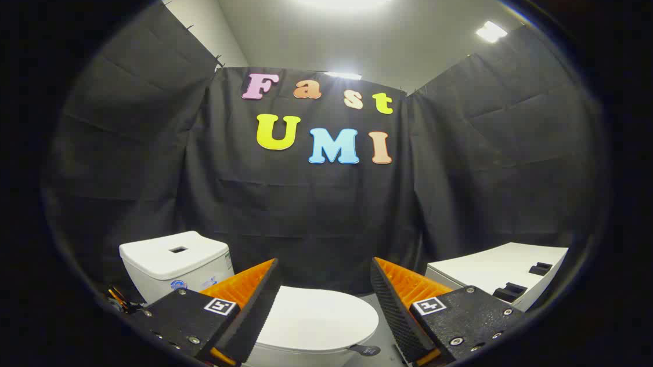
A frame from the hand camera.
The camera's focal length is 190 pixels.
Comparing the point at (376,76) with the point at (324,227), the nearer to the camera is the point at (324,227).
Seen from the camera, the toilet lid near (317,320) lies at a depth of 391 mm.
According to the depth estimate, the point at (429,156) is 1272 mm from the camera.
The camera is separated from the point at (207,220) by 980 mm.
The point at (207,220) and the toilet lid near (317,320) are 931 mm apart.
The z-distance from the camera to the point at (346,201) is 1311 mm.
